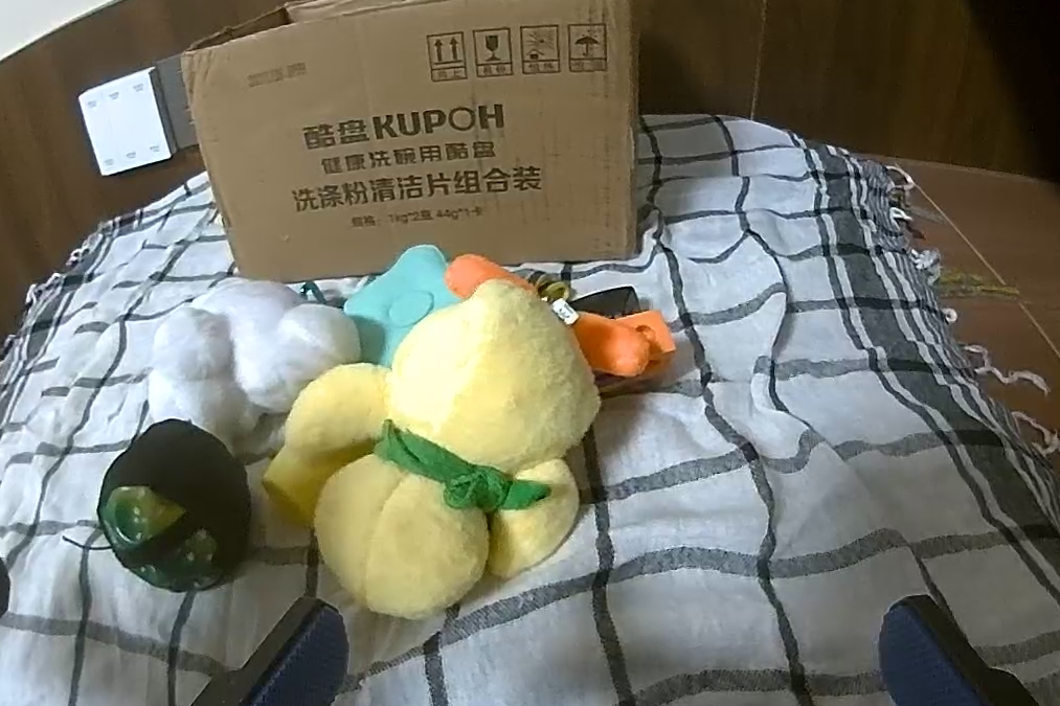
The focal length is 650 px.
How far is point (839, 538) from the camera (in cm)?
21.9
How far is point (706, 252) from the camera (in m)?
0.347
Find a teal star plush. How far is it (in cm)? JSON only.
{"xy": [407, 291], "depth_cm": 26.9}
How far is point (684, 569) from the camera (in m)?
0.213
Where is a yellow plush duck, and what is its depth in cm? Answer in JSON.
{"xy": [425, 471], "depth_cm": 19.2}
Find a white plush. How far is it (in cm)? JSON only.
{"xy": [233, 357], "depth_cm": 23.4}
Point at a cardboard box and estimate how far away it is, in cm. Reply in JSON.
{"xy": [448, 111], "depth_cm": 27.5}
